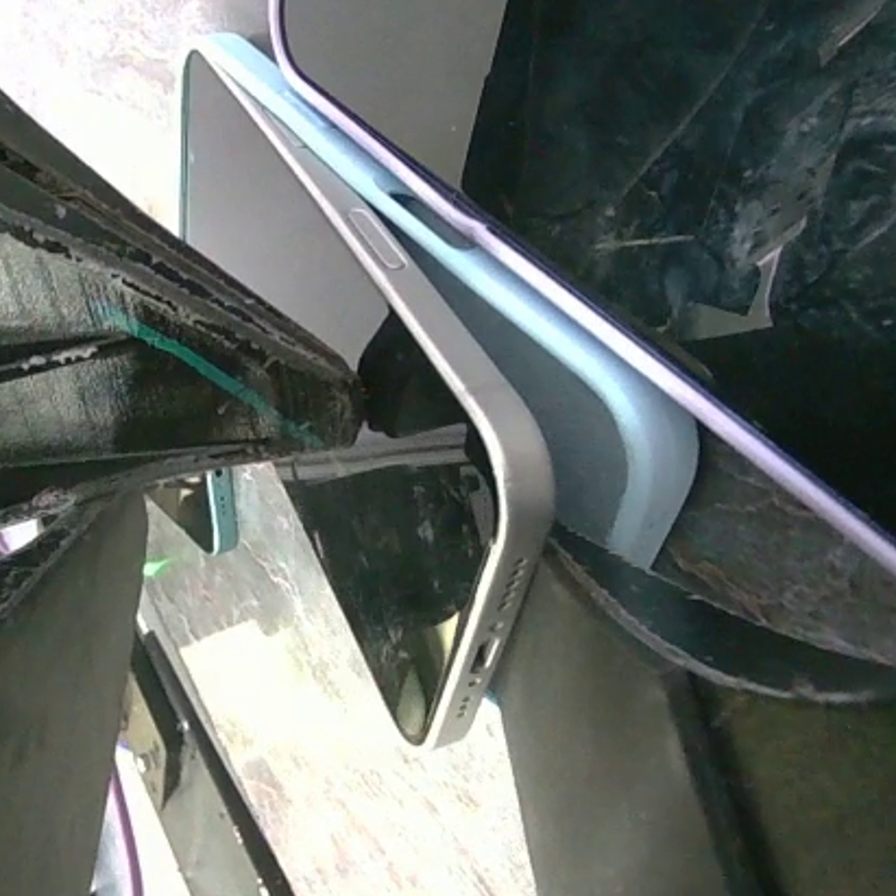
* **the light blue case @ <622, 445> vs the phone @ <689, 86> nearest fingers:** The light blue case
